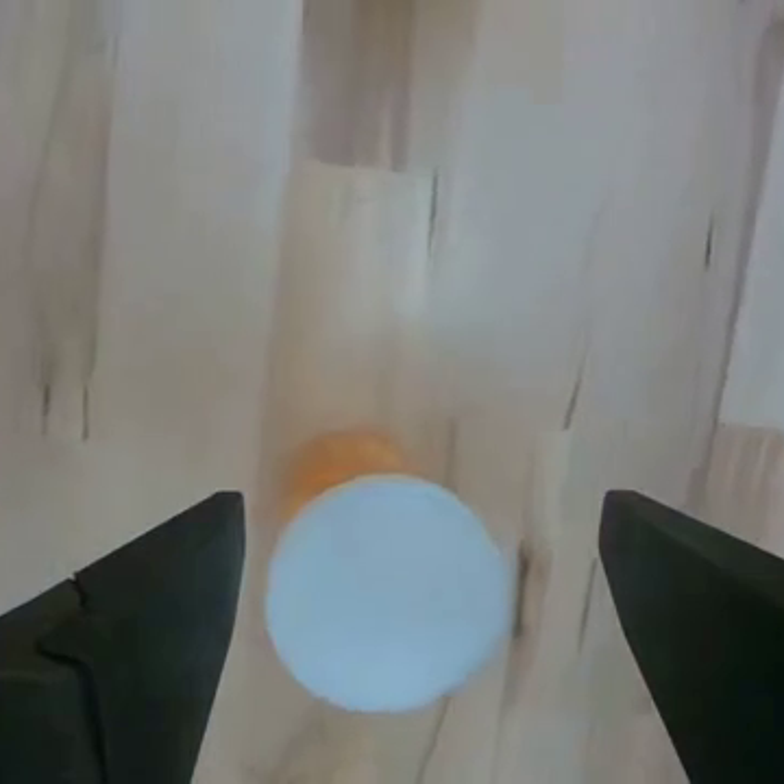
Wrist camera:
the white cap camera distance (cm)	12.8
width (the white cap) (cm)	4.4
